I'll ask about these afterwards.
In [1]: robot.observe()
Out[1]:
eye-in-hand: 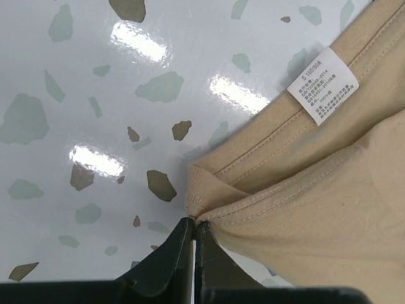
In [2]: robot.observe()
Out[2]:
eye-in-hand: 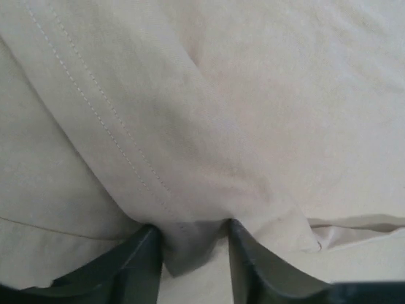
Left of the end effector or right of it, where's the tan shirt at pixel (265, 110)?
Right
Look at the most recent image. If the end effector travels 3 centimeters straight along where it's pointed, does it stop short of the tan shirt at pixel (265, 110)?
Yes
